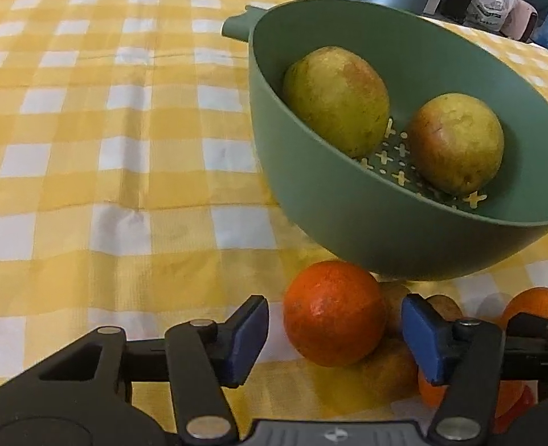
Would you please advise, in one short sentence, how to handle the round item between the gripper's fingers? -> Please grip it gently around its sides so that its skin isn't bruised or punctured.
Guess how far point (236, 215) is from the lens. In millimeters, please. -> I'd say 219 mm.
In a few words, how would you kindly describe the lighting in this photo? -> Bright, natural-looking light with soft shadows.
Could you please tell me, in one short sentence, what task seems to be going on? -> The gripper seems to be picking up a piece of orange fruit, perhaps to sort the produce on the table.
